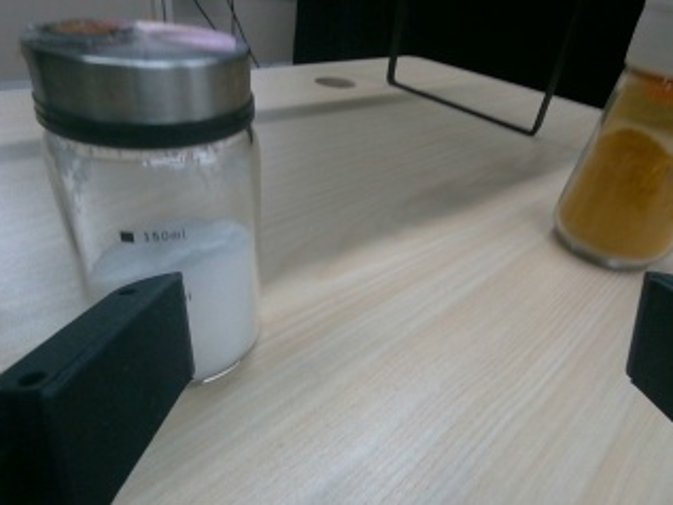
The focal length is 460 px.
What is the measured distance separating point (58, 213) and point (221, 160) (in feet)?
0.635

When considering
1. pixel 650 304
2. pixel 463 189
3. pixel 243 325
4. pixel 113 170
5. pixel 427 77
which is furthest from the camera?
pixel 427 77

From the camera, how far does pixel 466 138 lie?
493 millimetres

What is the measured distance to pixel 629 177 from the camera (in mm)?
266

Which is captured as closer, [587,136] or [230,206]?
[230,206]

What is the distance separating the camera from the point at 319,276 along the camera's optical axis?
262 millimetres

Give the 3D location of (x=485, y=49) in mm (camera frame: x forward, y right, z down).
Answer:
(1098, 363, -495)

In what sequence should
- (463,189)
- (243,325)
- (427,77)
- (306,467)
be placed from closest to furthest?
(306,467)
(243,325)
(463,189)
(427,77)

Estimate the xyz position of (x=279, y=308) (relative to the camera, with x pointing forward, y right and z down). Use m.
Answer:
(0.237, -0.029, 0.029)

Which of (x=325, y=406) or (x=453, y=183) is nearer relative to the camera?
(x=325, y=406)

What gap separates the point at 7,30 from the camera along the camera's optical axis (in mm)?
1409

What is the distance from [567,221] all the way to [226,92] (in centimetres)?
25.5

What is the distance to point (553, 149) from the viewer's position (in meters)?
0.497

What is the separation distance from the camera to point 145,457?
0.542 feet

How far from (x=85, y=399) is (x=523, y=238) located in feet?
1.006

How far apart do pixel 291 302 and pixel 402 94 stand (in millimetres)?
467

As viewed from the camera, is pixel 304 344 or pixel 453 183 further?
pixel 453 183

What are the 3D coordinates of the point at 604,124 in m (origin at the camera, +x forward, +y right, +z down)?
(0.278, 0.168, -0.081)

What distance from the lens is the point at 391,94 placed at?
618mm

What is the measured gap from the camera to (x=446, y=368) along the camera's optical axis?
0.211 meters

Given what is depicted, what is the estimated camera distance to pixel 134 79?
12.6 cm

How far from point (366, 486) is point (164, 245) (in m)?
0.108

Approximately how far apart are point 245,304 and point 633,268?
25.8cm
